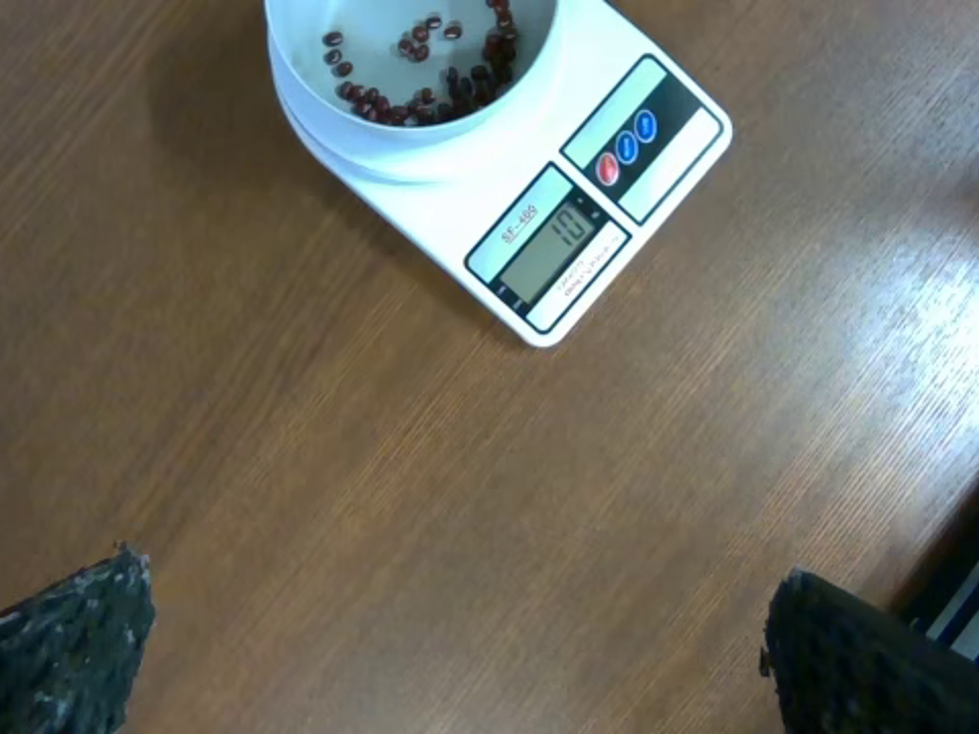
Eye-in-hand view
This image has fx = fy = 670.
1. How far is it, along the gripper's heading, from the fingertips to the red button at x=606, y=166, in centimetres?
26.8 cm
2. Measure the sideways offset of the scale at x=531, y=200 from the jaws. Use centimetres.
right: 3.0 cm
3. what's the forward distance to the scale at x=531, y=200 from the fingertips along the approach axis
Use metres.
0.258 m
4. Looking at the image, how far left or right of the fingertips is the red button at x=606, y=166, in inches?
right: 2.7 in
